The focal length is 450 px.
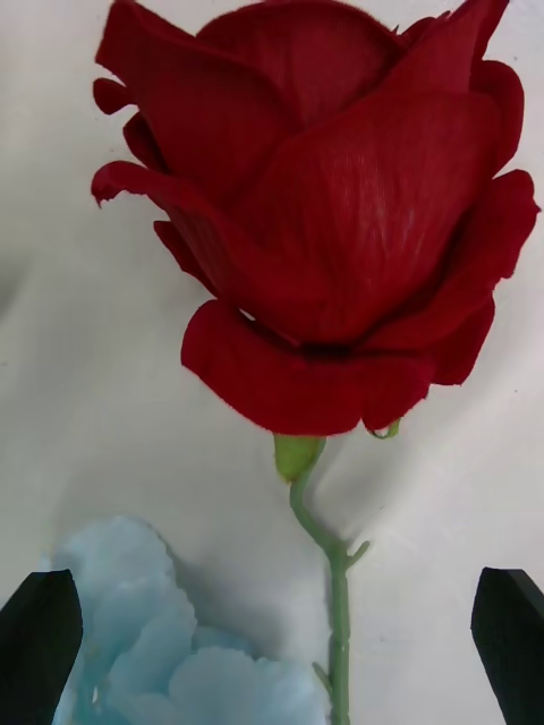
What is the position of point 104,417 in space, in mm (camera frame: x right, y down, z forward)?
(-52, 17, 143)

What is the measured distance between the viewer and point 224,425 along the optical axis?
0.461ft

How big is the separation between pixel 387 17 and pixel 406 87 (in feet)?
0.22

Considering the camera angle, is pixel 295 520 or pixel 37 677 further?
pixel 295 520

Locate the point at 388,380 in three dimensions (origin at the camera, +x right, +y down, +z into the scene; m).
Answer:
(0.020, 0.003, 0.072)

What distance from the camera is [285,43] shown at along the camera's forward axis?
0.208 feet

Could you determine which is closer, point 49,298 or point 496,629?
point 496,629

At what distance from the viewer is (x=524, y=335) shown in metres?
0.13

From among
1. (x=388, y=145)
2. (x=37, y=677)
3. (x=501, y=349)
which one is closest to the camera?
(x=388, y=145)

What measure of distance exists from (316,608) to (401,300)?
0.12m

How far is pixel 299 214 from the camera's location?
2.65 inches

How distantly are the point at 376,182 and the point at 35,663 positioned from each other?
105 mm

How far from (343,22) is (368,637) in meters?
0.17

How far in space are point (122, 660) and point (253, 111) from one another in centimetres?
13.5

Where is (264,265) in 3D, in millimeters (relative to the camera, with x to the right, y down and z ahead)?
(0, -16, 70)

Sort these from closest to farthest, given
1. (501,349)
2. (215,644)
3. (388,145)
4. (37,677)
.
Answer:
(388,145) < (37,677) < (501,349) < (215,644)

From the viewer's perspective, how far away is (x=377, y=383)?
0.235 feet

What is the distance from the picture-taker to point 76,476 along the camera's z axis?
0.15 metres

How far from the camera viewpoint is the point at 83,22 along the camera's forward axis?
11.6 cm

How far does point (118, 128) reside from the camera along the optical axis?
12.2 centimetres

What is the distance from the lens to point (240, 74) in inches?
2.48

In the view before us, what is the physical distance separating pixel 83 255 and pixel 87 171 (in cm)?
2.3

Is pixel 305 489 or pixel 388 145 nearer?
pixel 388 145
